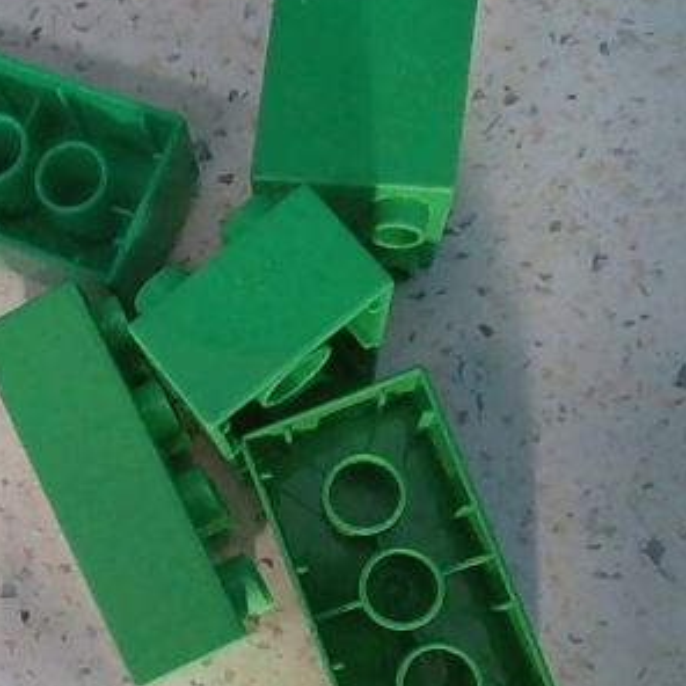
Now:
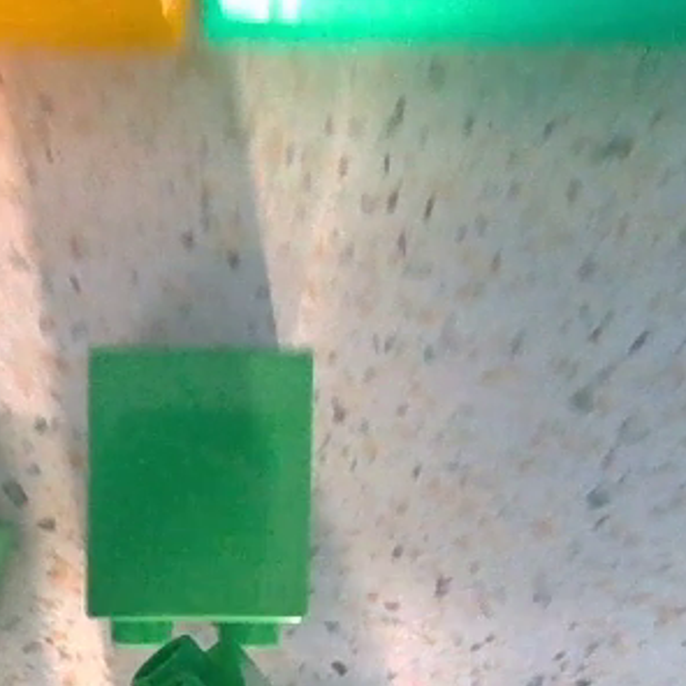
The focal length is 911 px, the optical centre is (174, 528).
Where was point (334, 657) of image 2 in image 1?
[482, 319]
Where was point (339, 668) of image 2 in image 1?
[486, 331]
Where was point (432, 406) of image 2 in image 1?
[603, 95]
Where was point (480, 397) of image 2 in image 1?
[653, 89]
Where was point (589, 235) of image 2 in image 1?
out of view
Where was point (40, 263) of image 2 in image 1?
out of view
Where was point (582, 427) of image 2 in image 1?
out of view
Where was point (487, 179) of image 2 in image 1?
out of view
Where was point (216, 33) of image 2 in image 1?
out of view
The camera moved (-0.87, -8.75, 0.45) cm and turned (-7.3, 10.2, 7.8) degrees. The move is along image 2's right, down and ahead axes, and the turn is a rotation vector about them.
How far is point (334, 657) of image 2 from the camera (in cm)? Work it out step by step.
In image 1: (482, 319)
Lens distortion: small
Corrected for the turn = (482, 319) rotated by (7.3, -10.2, -7.8) degrees = (280, 174)
Shift in y = 174 - 657 = -483 px
Pixels from centre = 174 - 528 = -354 px
Depth = (focal length × move down - pixels from centre × move ahead) / shift = (911 × (-8.75) - (-354) × 0.45) / (-483) = (-7971.25 - (-159.3)) / (-483) = -7811.95 / (-483) = 16.2 cm
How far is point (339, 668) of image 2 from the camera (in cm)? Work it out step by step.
In image 1: (486, 331)
Lens distortion: small
Corrected for the turn = (486, 331) rotated by (7.3, -10.2, -7.8) degrees = (285, 186)
Shift in y = 186 - 668 = -482 px
Pixels from centre = 186 - 528 = -342 px
Depth = (focal length × move down - pixels from centre × move ahead) / shift = (911 × (-8.75) - (-342) × 0.45) / (-482) = (-7971.25 - (-153.9)) / (-482) = -7817.35 / (-482) = 16.2 cm
